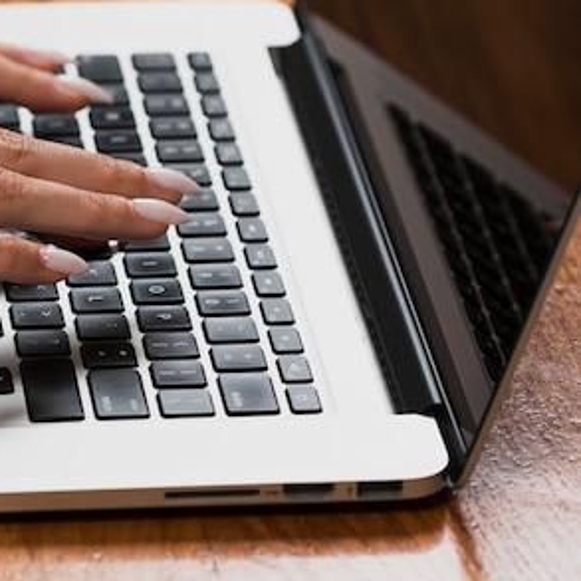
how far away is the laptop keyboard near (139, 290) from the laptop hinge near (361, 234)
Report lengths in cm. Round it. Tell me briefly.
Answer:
7 cm
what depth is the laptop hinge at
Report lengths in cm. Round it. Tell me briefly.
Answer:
74 cm.
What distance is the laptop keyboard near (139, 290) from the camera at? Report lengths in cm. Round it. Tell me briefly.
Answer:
72 cm from the camera.
